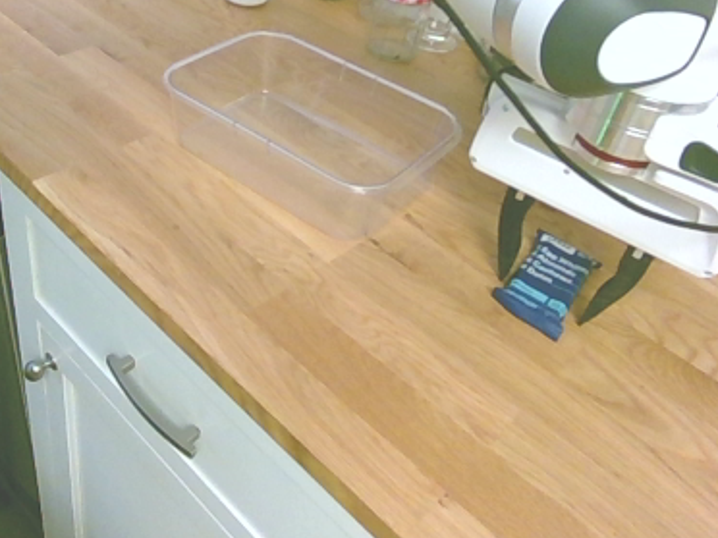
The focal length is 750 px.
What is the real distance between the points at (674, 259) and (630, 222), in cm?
3.8
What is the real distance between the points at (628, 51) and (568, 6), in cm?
4.4
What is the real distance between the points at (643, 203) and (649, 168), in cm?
2.8
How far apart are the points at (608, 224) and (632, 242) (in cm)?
2.0
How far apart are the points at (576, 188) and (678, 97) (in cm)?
11.0
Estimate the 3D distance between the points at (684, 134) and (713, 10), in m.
0.096
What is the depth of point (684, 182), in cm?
50.3
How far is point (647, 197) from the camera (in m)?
0.536
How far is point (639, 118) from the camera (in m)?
0.491
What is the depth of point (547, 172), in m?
0.578
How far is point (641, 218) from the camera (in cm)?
54.3
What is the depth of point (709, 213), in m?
0.509
